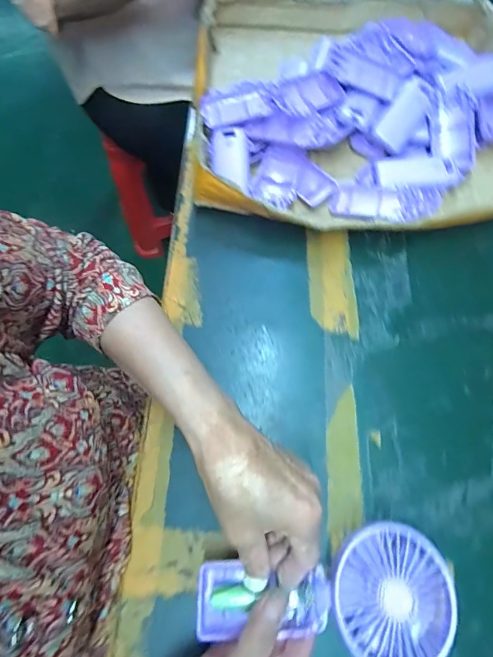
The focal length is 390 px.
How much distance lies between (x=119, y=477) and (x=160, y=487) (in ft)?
0.121

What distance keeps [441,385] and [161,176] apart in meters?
0.855

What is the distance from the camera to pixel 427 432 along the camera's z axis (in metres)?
0.368

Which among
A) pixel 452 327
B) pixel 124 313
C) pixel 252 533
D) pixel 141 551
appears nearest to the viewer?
pixel 252 533

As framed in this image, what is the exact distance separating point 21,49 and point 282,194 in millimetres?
2230

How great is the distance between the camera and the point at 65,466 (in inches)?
10.09

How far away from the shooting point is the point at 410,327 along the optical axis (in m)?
0.400

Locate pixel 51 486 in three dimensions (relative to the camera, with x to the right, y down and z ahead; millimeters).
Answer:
(-115, 90, 252)

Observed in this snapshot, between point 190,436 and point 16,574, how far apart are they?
0.111 metres

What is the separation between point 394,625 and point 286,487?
0.425 feet

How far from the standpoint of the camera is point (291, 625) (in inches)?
12.20

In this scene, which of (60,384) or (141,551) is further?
(141,551)

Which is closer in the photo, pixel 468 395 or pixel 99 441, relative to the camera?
pixel 99 441

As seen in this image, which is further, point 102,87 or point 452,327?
point 102,87

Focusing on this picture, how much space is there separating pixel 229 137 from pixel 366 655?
0.480 meters

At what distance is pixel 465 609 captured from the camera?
33.3 centimetres

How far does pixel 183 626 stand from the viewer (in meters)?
0.338

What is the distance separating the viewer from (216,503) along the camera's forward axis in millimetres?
270

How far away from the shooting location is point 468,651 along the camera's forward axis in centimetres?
32.5

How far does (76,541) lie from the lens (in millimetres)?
269

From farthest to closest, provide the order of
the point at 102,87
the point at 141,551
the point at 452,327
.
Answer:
1. the point at 102,87
2. the point at 452,327
3. the point at 141,551

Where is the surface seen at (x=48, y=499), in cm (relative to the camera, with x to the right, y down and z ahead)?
(-11.6, 9.7, 25.0)

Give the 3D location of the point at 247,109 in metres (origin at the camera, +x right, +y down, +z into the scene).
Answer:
(0.003, -0.269, 0.436)
